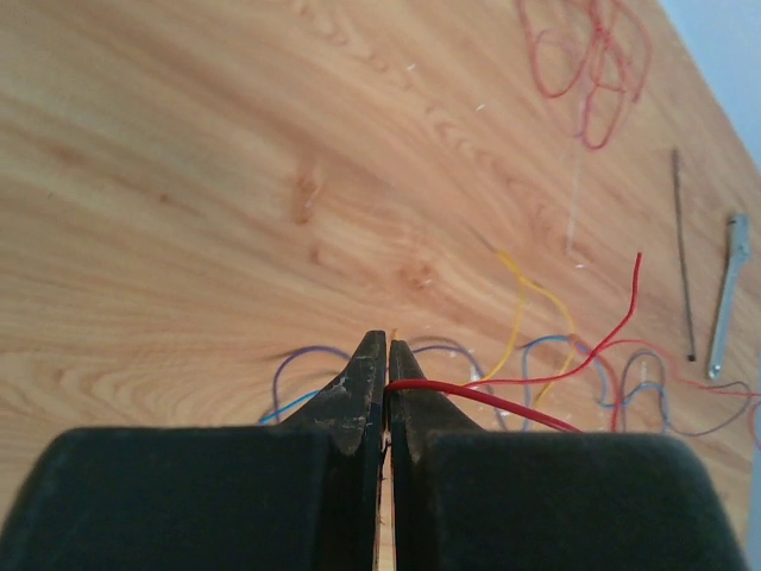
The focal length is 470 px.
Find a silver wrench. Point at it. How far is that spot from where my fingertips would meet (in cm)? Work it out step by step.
Where the fingertips would meet: pixel (385, 347), depth ≈ 14.9 cm
Silver wrench: pixel (739, 223), depth ≈ 62.7 cm
Forward = object depth - fingertip depth = 62.7 - 14.9 = 47.8 cm
Right of the fingertips ≈ 48.1 cm
Down from the fingertips ≈ -11.0 cm
Total distance = sqrt(forward^2 + right^2 + down^2) = sqrt(47.8^2 + 48.1^2 + (-11.0)^2) = 68.7 cm
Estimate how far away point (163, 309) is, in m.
0.199
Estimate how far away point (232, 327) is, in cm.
21.7
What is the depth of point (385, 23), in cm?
27.9
